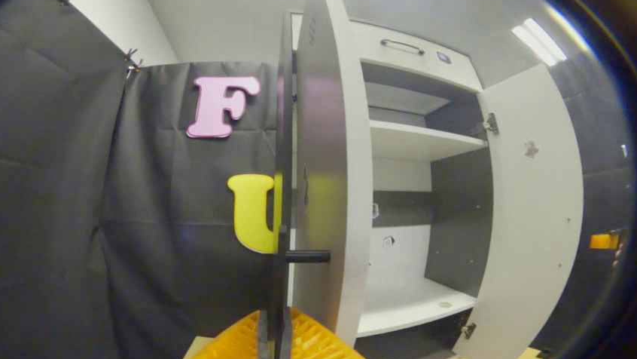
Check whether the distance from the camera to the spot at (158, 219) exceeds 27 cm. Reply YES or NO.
YES
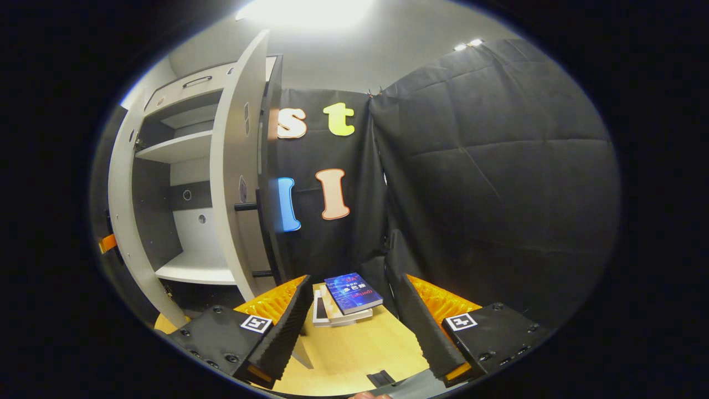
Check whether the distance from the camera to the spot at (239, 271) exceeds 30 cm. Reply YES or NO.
NO
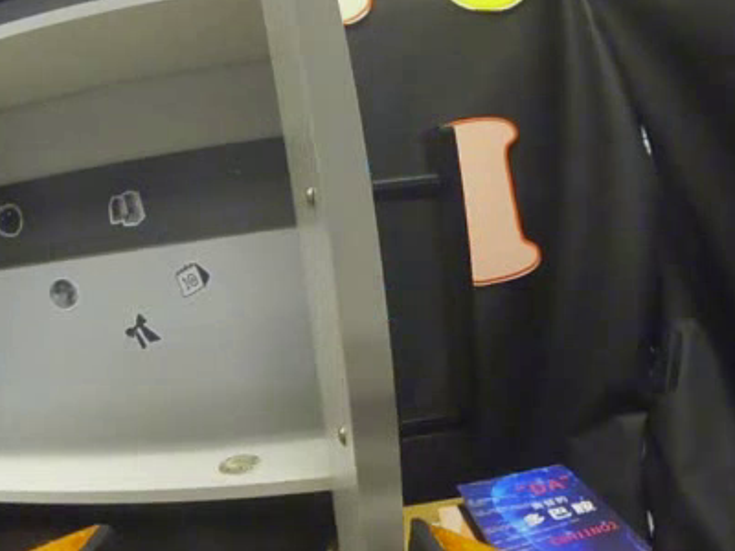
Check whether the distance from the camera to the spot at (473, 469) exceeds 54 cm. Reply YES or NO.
YES
